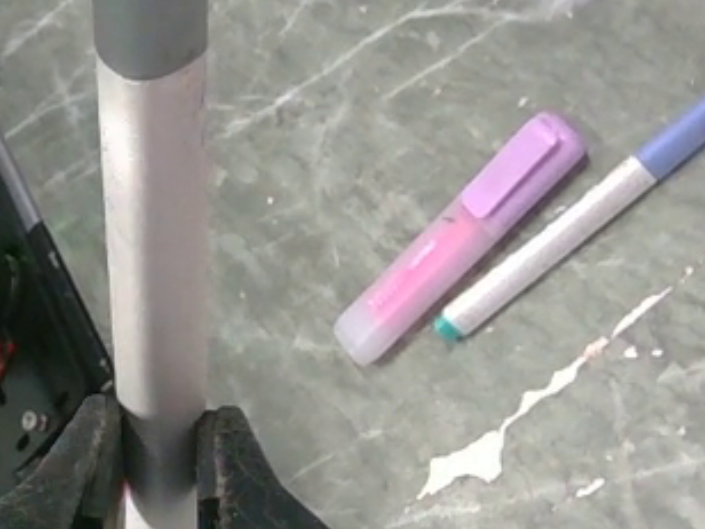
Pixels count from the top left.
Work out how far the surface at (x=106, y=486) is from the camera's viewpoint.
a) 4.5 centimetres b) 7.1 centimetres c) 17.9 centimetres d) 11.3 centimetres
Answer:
d
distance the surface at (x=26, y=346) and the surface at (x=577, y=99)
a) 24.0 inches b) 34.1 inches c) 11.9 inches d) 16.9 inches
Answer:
c
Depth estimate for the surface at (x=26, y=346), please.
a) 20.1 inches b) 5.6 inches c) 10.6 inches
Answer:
a
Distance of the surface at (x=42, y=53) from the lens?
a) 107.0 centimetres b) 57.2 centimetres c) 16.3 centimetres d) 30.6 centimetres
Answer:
b
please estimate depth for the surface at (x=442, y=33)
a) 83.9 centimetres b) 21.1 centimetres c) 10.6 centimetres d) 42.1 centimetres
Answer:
d
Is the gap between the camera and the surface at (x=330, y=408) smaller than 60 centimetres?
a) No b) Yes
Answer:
b
